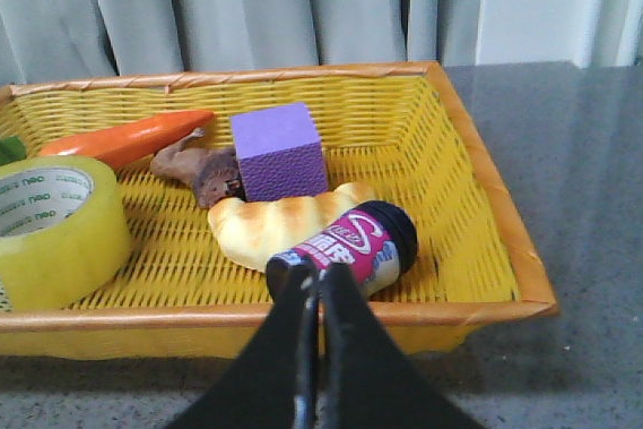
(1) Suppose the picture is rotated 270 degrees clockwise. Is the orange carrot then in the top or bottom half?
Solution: Bottom
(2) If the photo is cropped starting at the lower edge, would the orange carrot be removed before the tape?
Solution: No
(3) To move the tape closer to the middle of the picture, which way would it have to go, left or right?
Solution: Right
